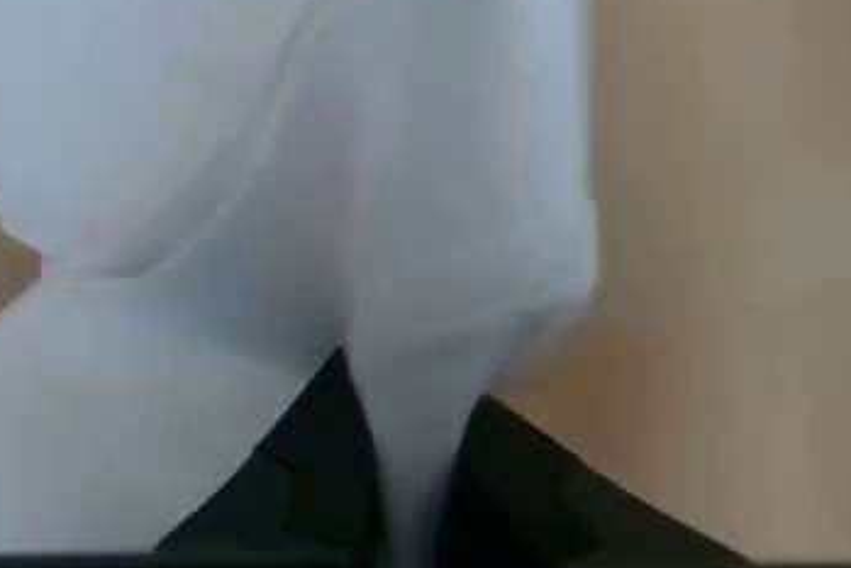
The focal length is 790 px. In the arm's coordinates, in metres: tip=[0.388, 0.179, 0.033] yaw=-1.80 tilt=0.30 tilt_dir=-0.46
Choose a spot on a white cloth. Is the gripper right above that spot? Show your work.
White cloth: pixel (267, 127)
Spot straight below the gripper: (362, 345)
Gap right in the picture ≈ -0.017 m
Gap up in the picture ≈ 0.038 m
Picture right, in the arm's axes = (cos(yaw), sin(yaw)) = (cos(-1.80), sin(-1.80)) = (-0.227, -0.974)
Picture up, in the arm's axes = (-sin(yaw), cos(yaw)) = (0.974, -0.227)
Move = gap right · picture right + gap up · picture up = -0.017 · (-0.227, -0.974) + 0.038 · (0.974, -0.227) = (0.041, 0.008) m
New position = tip + move = (0.388, 0.179) + (0.041, 0.008) = (0.429, 0.187) m
Length of the move = √(0.041² + 0.008²) = 0.042 m
Lined up (within 0.02 m)? 0.042 ≥ 0.02, so no
